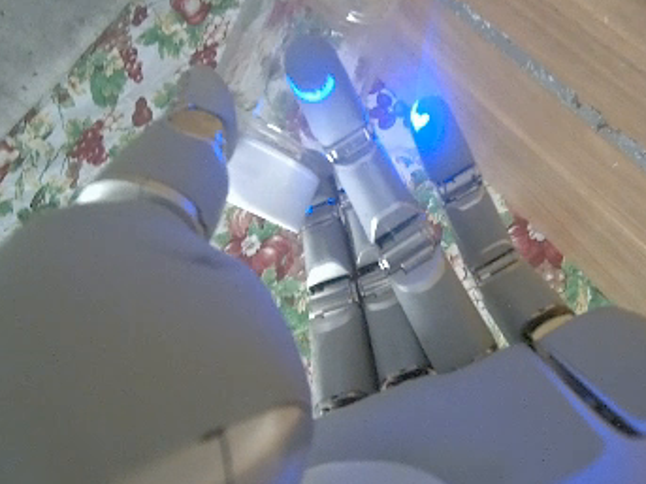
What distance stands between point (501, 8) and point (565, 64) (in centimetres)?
6.1

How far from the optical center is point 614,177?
12.05 inches

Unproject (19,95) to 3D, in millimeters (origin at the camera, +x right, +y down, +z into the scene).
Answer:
(-565, -254, 949)

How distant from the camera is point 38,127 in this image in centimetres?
92.0

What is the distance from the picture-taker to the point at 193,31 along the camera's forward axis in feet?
2.77

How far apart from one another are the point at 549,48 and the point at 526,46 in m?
0.02

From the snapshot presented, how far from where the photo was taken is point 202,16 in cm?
84.6

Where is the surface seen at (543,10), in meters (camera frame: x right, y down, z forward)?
(0.145, -0.139, 0.263)

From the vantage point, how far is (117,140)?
832mm

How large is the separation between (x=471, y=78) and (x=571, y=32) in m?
0.16

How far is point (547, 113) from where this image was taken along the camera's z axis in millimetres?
333

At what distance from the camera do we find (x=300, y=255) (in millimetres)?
628

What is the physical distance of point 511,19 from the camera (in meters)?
0.30

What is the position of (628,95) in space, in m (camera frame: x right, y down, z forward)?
(0.193, -0.086, 0.242)

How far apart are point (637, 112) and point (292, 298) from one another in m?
0.46

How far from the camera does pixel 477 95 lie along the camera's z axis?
0.42 m
